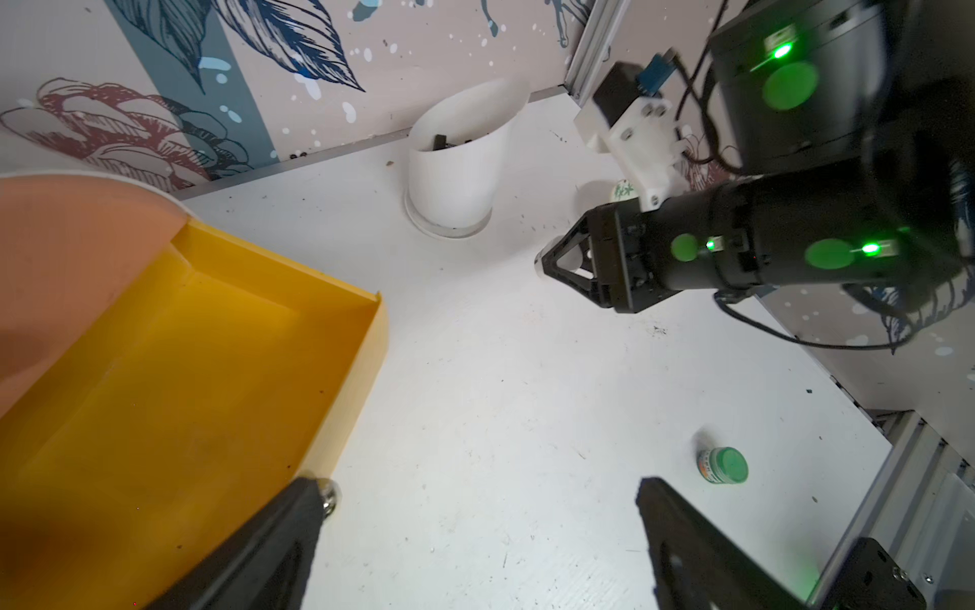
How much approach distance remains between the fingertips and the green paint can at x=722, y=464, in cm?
18.4 centimetres
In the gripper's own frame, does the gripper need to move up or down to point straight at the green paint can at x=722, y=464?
down
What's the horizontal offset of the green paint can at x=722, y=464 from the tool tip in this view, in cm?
right 25.4 centimetres
